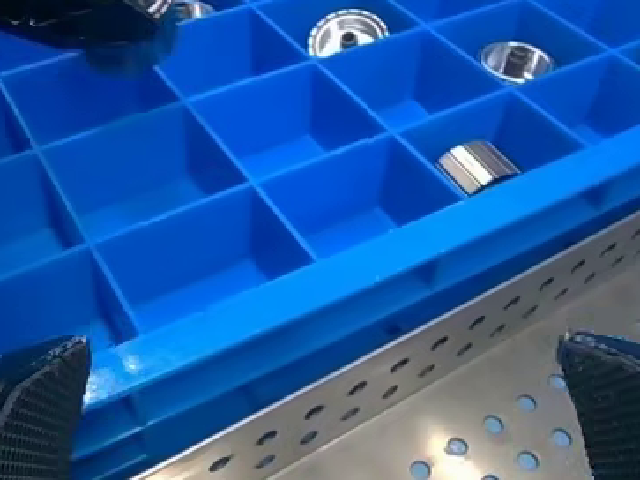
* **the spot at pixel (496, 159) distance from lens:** 26.1cm.
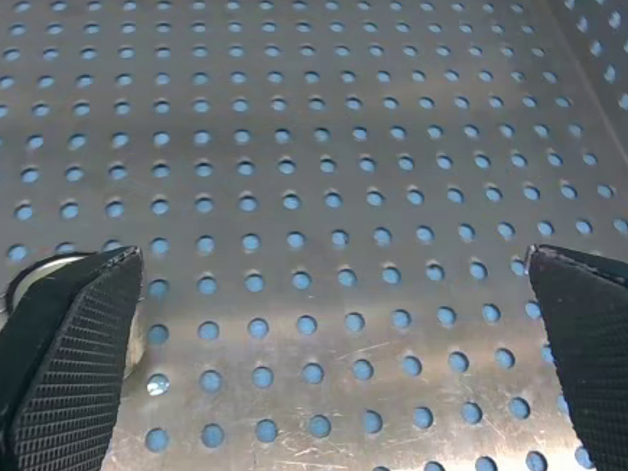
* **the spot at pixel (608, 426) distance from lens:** 8.4cm.
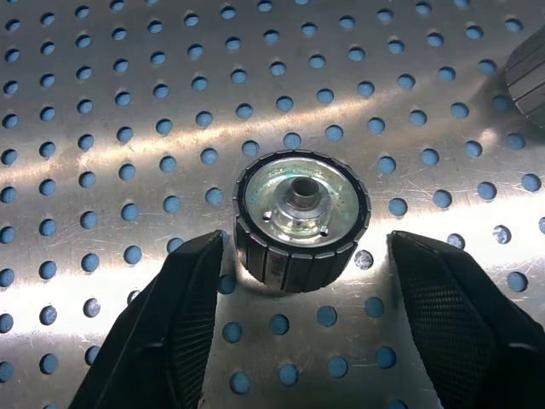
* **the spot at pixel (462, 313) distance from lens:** 6.7cm.
